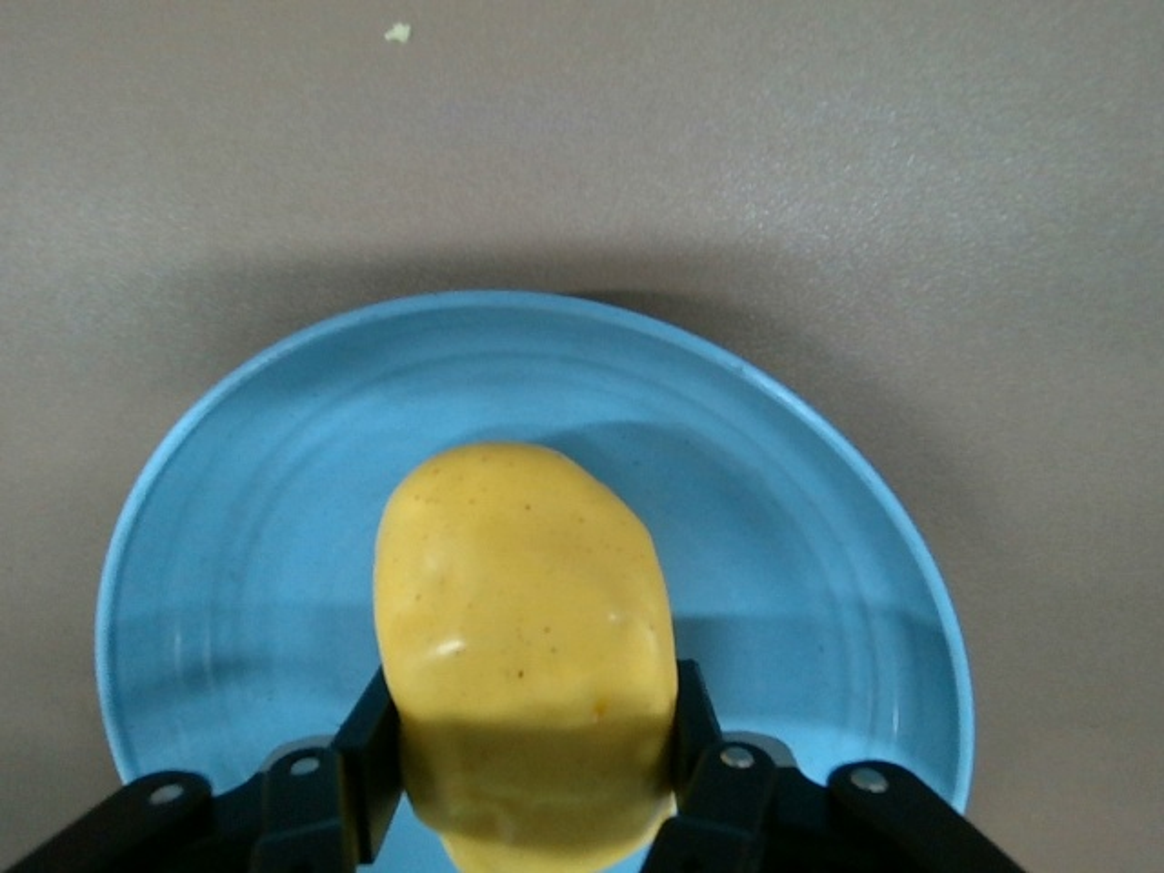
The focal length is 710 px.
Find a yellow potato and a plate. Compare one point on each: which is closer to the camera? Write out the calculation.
Yellow potato: at (522, 613), depth ≈ 12.7 cm
Plate: at (810, 601), depth ≈ 15.7 cm
Compare the depths: 12.7 < 15.7
Closer: yellow potato
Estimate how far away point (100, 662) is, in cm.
16.8
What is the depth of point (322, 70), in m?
0.152
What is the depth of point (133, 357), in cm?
17.4
